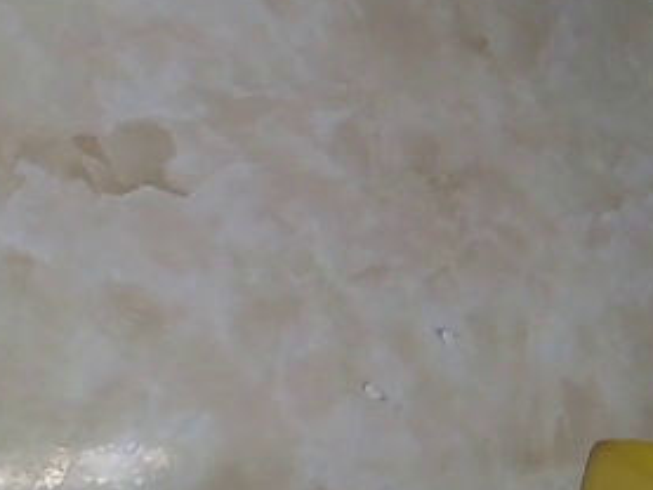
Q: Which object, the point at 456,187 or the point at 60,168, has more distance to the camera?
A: the point at 456,187
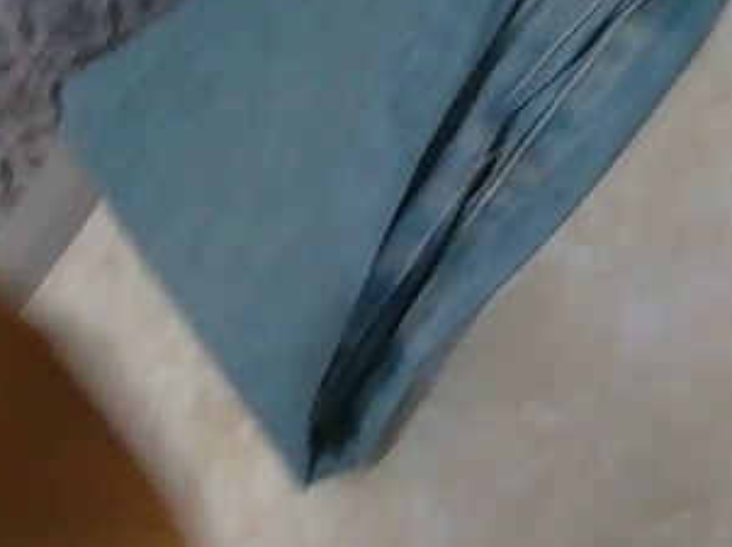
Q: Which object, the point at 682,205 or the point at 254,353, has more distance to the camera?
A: the point at 254,353
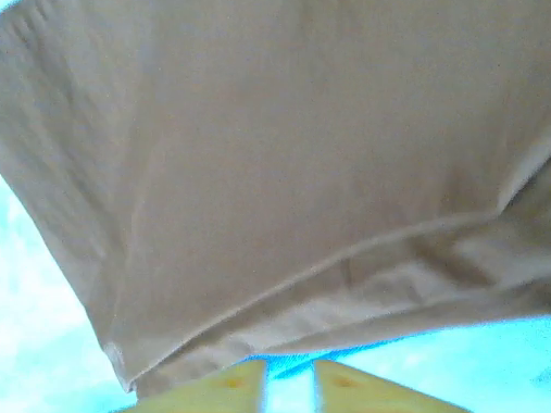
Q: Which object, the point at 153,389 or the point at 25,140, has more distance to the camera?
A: the point at 25,140
